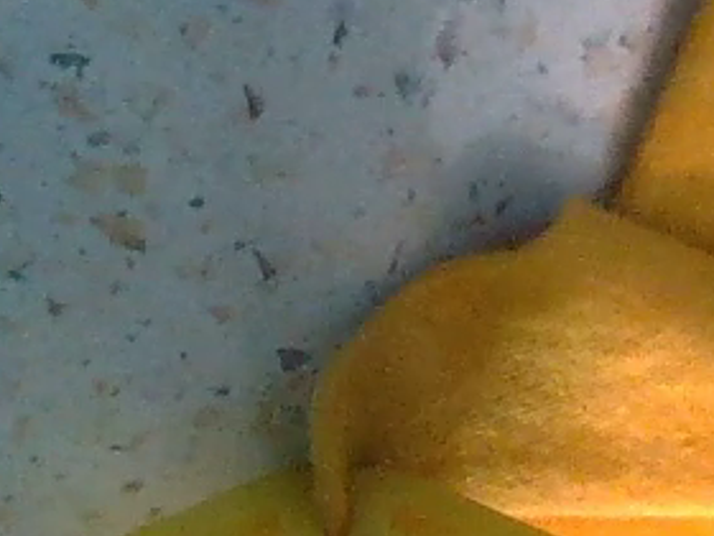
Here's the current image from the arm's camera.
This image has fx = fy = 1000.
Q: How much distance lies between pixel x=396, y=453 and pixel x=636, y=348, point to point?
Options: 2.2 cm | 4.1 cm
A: 2.2 cm
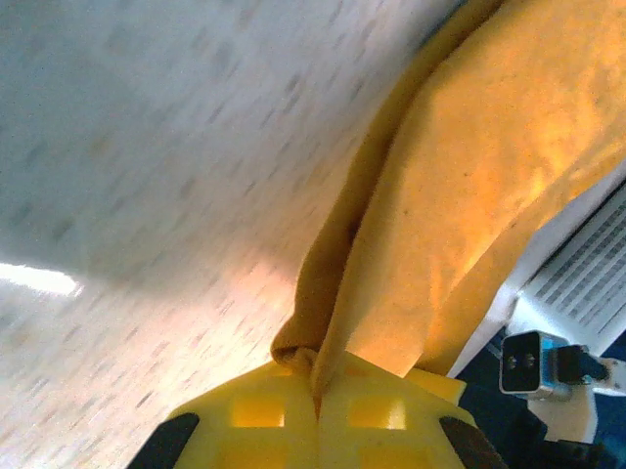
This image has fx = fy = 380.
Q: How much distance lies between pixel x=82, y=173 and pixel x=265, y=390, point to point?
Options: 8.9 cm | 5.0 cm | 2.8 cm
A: 5.0 cm
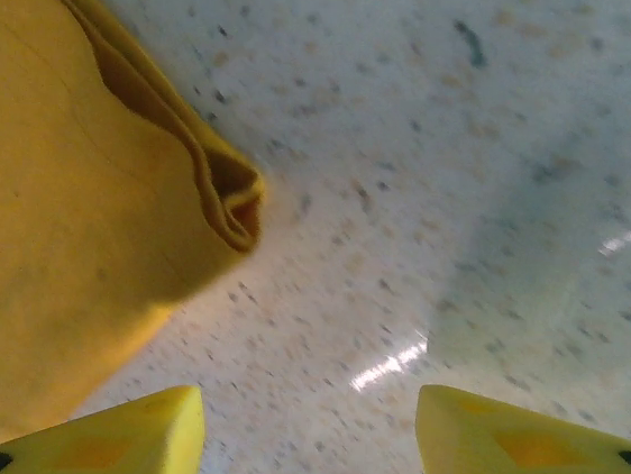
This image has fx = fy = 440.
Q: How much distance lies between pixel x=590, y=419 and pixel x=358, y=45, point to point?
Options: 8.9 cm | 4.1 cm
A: 8.9 cm
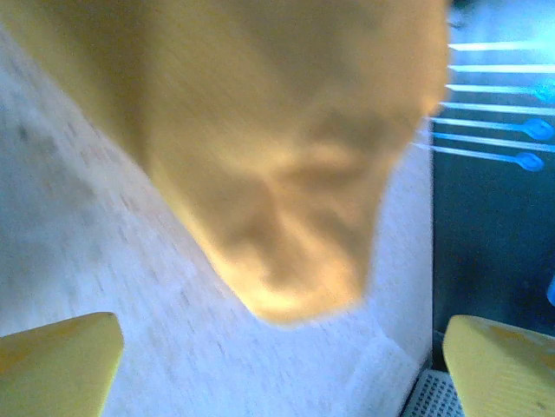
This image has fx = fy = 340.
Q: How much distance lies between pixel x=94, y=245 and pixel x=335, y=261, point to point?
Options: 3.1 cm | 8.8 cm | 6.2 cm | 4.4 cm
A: 8.8 cm
